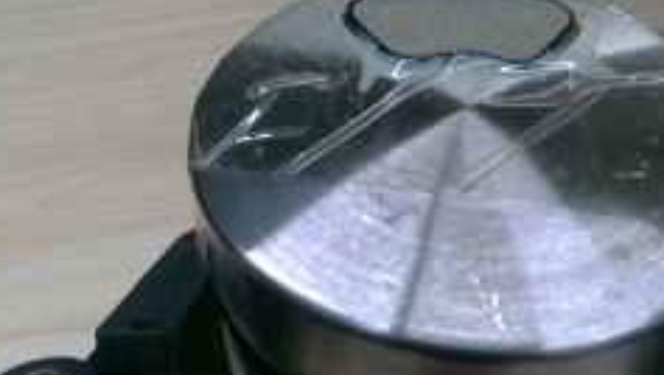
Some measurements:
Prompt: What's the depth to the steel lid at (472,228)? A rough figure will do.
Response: 59 mm

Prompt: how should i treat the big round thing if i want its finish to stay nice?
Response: handle it gently and keep rough or sharp things off it, since shiny metal scratches easily.

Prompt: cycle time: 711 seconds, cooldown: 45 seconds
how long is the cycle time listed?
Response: the cycle time is 711 seconds.

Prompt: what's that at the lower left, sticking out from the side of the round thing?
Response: a black block-like part, maybe a handle

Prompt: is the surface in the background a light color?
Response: yes, it's a pale wood-look surface.

